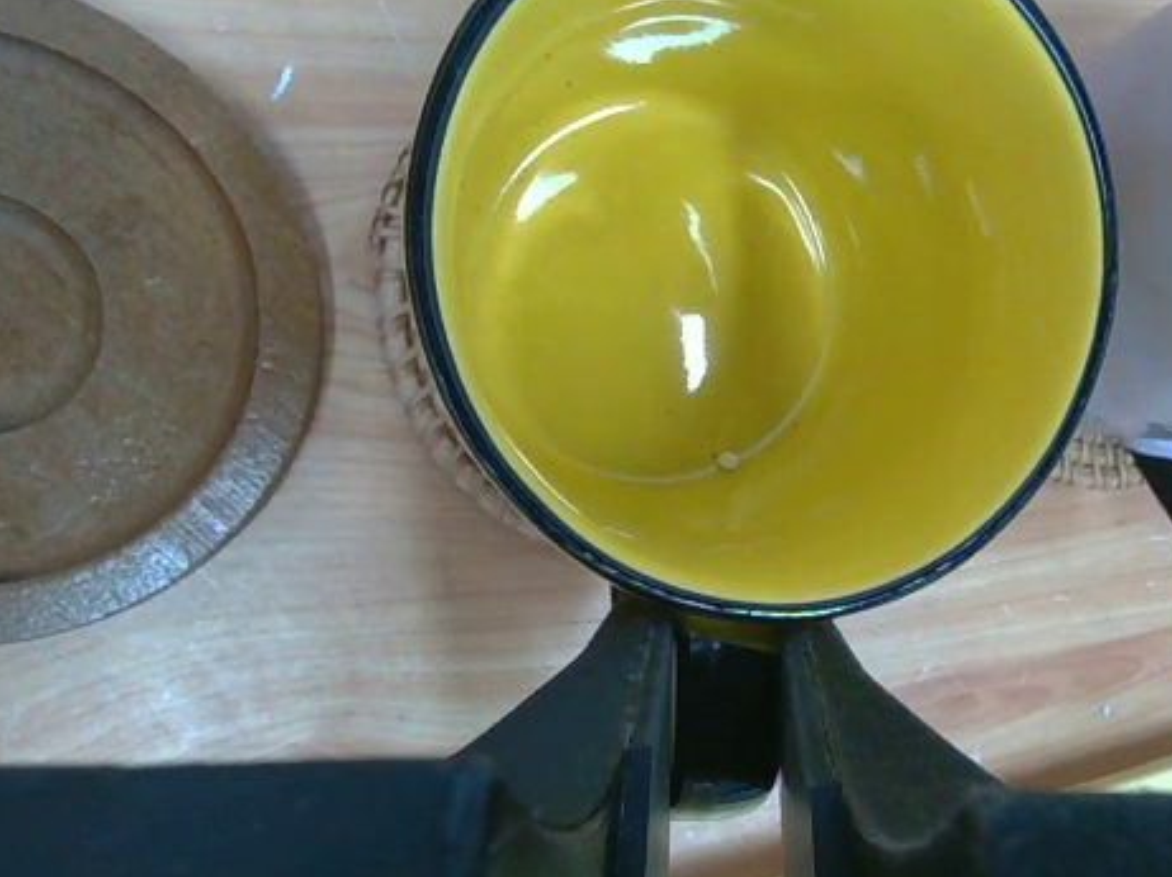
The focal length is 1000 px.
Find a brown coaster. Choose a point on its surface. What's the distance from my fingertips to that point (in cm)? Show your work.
Where the fingertips would meet: pixel (731, 611), depth: about 14.9 cm
Brown coaster: pixel (62, 302), depth: about 16.6 cm
Forward = object depth - fingertip depth = 16.6 - 14.9 = 1.7 cm
Right of the fingertips: about -11.4 cm
Down from the fingertips: about -5.0 cm
Total distance = sqrt(forward^2 + right^2 + down^2) = sqrt(1.7^2 + (-11.4)^2 + (-5.0)^2) = 12.6 cm
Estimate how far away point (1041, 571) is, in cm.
24.1
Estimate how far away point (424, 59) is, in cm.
18.9
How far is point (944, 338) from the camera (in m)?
0.149
